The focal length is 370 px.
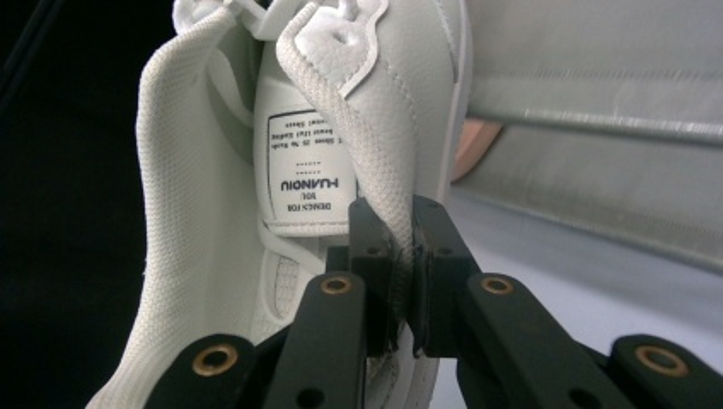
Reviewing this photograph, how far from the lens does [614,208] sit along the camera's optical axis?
0.299m

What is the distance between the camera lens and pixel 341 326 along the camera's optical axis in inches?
2.43

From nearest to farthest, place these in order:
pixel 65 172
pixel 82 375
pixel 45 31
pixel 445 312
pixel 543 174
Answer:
pixel 445 312 < pixel 543 174 < pixel 45 31 < pixel 65 172 < pixel 82 375

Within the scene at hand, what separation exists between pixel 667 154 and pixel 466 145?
162mm

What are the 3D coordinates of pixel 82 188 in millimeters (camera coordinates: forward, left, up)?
(1117, 845, 48)

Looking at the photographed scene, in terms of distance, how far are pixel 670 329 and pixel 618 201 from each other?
0.099 meters

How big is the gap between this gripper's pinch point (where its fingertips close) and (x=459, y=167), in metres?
0.291

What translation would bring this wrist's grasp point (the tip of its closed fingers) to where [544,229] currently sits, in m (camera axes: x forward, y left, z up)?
(0.219, -0.156, -0.016)

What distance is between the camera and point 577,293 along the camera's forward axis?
29.9 centimetres

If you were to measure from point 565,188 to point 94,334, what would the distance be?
150.9 centimetres

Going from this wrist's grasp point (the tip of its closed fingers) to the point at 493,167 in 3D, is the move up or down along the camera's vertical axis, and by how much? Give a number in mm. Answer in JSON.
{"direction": "up", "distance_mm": 44}

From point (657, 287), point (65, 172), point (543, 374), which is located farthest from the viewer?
point (65, 172)

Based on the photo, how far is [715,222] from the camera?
257 mm

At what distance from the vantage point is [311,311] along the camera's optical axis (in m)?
0.065

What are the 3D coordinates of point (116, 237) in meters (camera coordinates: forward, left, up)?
(1.222, 0.809, -0.112)

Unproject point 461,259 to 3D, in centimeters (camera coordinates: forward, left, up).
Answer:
(7.7, -2.1, -1.2)

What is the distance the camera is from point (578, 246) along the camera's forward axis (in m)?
0.309

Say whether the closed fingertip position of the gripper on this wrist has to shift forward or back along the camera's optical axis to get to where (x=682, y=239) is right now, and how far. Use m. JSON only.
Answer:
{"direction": "forward", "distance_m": 0.150}

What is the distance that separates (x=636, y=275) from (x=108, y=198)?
134.9cm

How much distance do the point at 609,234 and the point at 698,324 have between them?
0.079 m

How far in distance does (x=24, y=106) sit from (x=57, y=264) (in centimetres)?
48.5

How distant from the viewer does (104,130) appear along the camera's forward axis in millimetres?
1101

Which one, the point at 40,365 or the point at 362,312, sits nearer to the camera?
the point at 362,312

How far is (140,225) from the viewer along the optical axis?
125.2cm

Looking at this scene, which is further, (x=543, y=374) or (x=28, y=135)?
(x=28, y=135)

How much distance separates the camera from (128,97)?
1.106 meters

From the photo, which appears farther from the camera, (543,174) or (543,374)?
(543,174)
